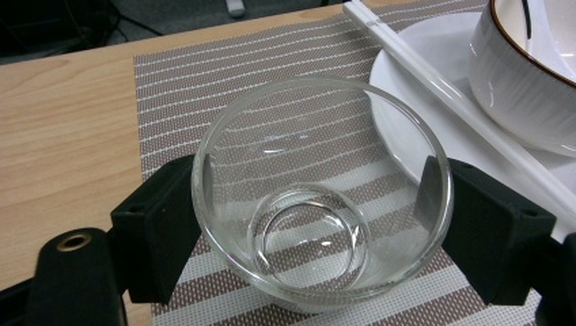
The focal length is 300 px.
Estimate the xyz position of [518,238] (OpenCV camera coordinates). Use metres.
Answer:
(0.053, 0.017, 0.067)

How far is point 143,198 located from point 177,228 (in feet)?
0.043

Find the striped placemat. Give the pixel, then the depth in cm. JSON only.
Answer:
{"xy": [205, 82], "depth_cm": 22.0}

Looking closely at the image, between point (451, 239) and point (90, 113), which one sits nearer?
point (451, 239)

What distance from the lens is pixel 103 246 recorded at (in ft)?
0.206

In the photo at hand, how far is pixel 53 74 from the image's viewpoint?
227 millimetres

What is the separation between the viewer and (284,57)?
23.3 centimetres

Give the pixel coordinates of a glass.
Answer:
(319, 190)

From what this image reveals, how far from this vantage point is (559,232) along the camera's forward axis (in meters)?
0.151

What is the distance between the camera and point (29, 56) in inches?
41.53

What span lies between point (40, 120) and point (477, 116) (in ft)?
0.939

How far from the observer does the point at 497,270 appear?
0.072 m

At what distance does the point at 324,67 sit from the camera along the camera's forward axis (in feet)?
0.749

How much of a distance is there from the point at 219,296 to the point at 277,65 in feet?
0.546

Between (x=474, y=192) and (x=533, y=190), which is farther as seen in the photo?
(x=533, y=190)

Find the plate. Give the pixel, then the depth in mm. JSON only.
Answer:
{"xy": [435, 107], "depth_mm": 196}

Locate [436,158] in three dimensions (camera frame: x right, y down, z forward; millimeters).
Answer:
(43, -1, 86)

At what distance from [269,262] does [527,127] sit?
0.485 ft

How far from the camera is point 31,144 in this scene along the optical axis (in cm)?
19.3

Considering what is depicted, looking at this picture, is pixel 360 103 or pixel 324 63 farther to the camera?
pixel 324 63
